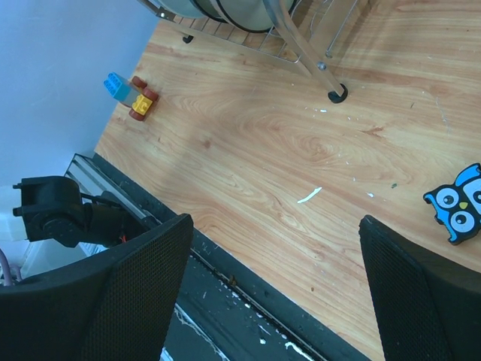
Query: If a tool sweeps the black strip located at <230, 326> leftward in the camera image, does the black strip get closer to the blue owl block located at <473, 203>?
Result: No.
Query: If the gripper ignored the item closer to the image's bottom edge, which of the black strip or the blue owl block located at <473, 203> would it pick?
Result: The blue owl block.
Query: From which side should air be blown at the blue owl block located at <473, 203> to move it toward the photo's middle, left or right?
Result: Right.
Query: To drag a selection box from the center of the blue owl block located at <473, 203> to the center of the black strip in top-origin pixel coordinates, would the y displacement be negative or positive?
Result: Positive.
